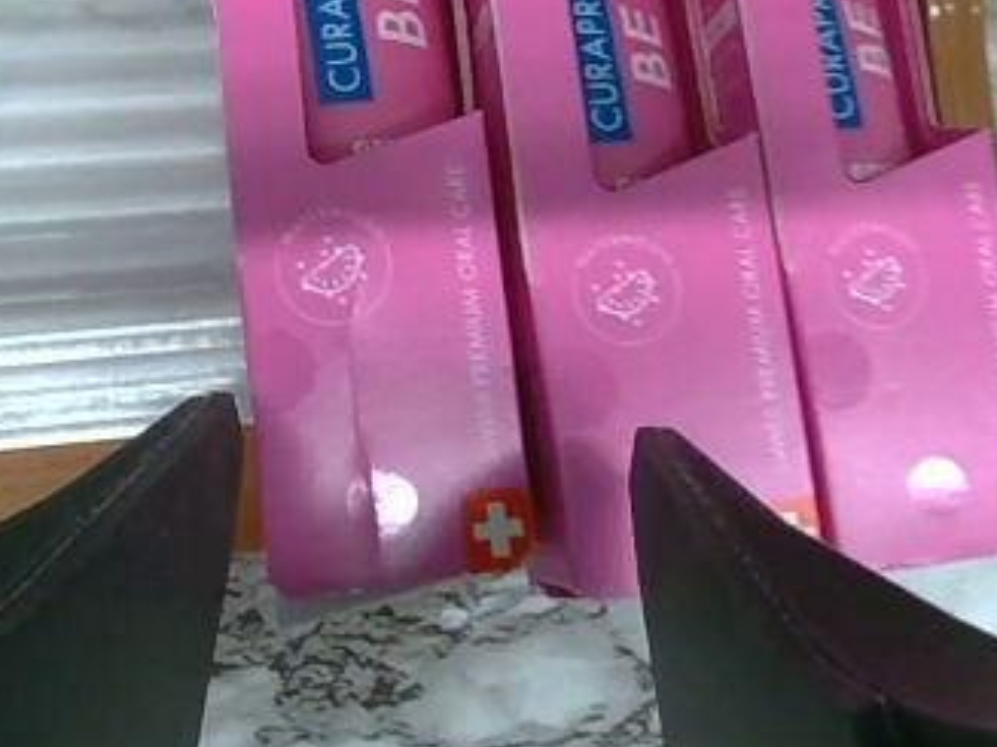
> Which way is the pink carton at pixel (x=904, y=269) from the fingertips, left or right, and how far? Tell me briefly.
Should be 7 centimetres to the right.
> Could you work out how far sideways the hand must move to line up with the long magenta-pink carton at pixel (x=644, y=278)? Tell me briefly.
Just about 3 centimetres to the right.
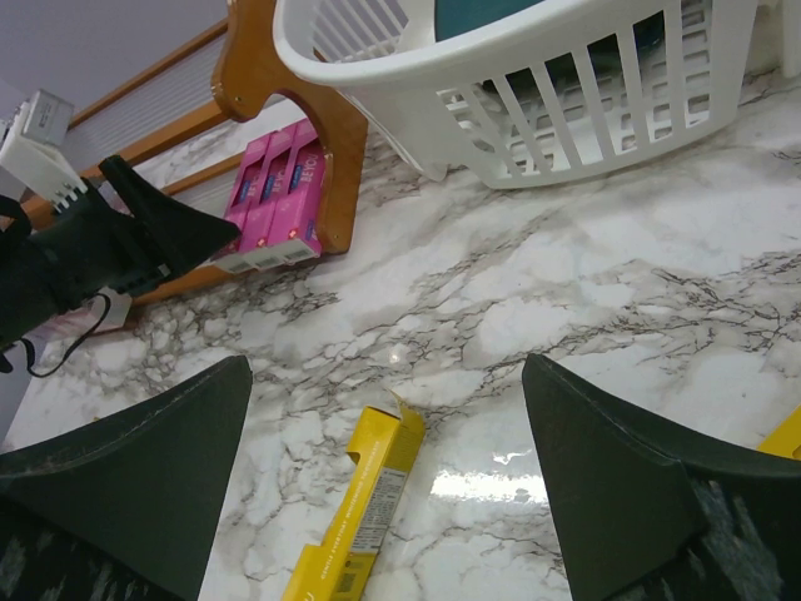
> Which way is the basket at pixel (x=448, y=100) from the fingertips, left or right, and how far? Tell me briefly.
Should be 4 centimetres to the right.
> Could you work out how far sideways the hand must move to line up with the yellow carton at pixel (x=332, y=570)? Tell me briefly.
Just about 4 centimetres to the left.
